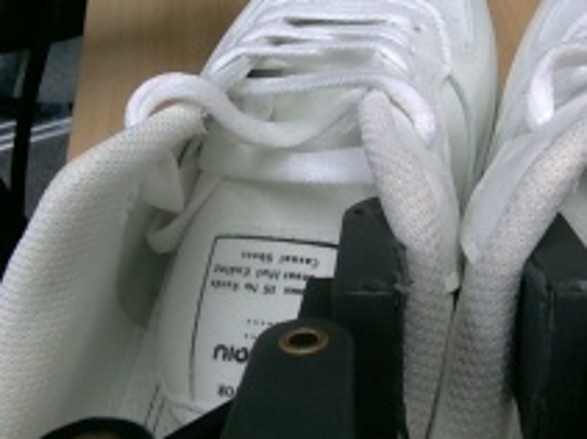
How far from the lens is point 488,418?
8.6 cm

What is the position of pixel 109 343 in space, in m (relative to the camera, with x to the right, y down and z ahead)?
(-0.037, 0.025, 0.132)

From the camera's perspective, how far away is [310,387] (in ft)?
0.211

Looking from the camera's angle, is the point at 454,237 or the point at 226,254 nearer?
the point at 454,237

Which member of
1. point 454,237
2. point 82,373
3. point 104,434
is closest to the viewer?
point 104,434

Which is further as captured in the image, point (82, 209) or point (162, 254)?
point (162, 254)

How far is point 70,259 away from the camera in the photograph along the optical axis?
10.5cm

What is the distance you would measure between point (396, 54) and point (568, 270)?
8.7cm

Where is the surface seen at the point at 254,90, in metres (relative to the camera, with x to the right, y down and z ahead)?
(-0.009, -0.031, 0.148)

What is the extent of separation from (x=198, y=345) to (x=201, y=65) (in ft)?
1.054

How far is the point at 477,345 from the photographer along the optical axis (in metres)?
0.087

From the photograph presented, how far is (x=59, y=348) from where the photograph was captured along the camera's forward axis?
4.17 inches

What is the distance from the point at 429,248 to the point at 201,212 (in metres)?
0.070

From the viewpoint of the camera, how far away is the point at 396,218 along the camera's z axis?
0.093 m

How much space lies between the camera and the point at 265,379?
0.066 m

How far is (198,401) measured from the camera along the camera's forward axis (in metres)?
0.133

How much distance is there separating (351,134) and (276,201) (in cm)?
2.4

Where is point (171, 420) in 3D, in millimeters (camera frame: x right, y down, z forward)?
(-26, 44, 137)

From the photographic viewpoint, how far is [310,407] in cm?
6.2

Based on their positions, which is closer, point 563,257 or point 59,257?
point 563,257

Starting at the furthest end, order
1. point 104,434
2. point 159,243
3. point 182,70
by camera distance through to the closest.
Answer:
point 182,70
point 159,243
point 104,434

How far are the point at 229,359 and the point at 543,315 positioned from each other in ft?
0.257

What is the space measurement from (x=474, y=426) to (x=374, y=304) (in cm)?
2.7
